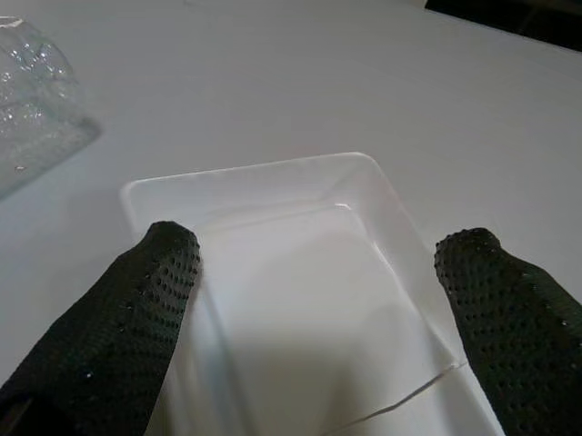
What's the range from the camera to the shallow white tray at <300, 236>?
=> Roughly 6.0 inches.
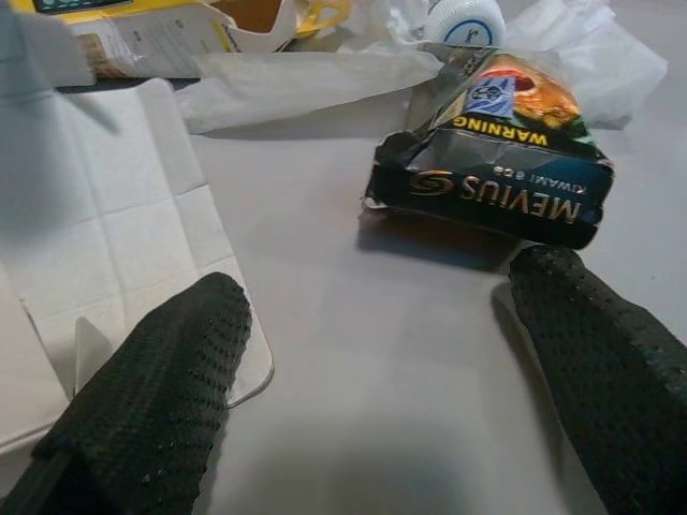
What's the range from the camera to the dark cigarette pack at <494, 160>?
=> Roughly 4.1 inches.
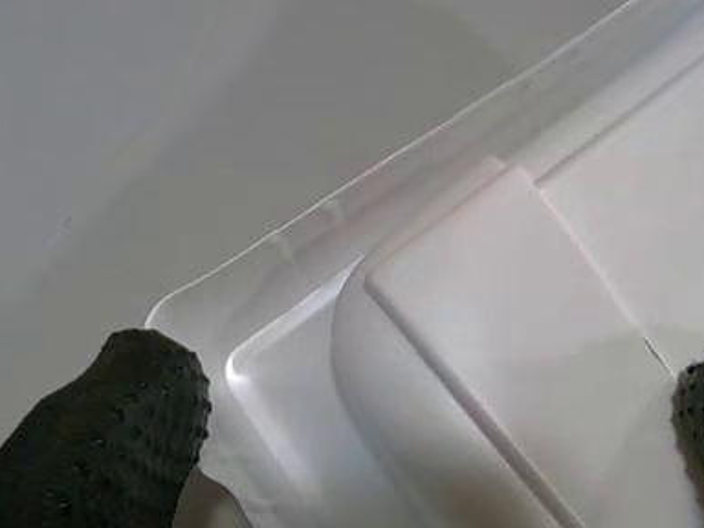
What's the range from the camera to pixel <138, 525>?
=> Roughly 3.0 inches.
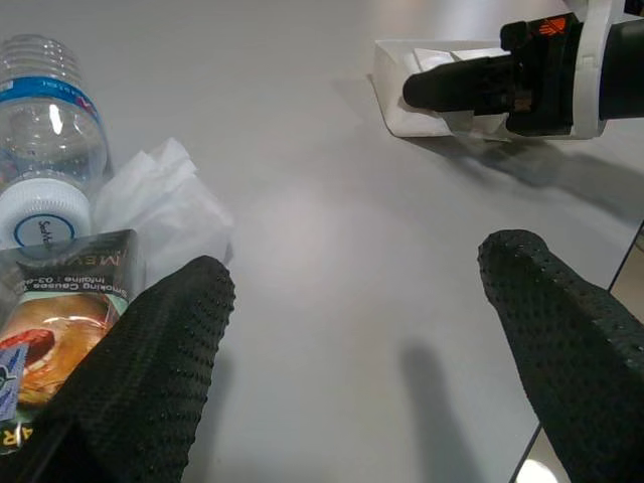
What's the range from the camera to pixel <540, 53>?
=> Roughly 7.9 inches.
